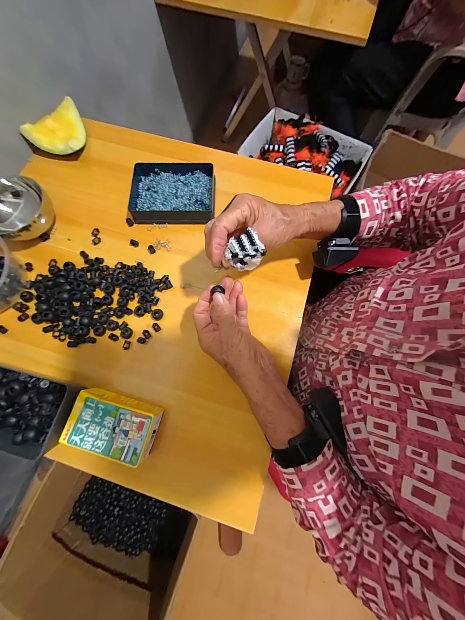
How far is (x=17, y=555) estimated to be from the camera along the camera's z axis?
529mm

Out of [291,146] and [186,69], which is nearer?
[291,146]

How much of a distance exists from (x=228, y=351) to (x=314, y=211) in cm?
20.9

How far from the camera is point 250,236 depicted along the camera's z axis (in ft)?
0.84

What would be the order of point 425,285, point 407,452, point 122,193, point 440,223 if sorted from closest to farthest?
point 407,452, point 425,285, point 440,223, point 122,193

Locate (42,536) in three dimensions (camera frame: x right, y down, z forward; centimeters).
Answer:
(-51.0, 60.8, 58.8)

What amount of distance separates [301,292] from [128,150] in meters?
0.45

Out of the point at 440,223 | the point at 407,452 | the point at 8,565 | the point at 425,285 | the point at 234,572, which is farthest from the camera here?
the point at 234,572

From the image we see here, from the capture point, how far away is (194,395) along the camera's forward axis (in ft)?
1.06

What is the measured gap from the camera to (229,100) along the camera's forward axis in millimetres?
1392

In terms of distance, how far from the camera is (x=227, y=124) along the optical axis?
1070 millimetres

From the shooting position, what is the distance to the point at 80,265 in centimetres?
37.5

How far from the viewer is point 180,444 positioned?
12.10 inches

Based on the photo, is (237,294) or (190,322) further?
(190,322)

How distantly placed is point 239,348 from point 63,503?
0.88m

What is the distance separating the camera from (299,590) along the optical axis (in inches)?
25.35

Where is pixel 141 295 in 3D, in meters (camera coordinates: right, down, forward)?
(-0.149, -0.024, 0.358)

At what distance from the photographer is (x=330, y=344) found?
0.981ft

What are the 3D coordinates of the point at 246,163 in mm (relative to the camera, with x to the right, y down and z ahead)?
(27, -289, 432)

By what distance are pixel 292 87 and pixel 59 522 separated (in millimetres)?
1798

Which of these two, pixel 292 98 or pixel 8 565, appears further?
pixel 292 98

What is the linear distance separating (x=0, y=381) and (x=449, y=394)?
48.2 centimetres

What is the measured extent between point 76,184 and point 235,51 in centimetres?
135.5
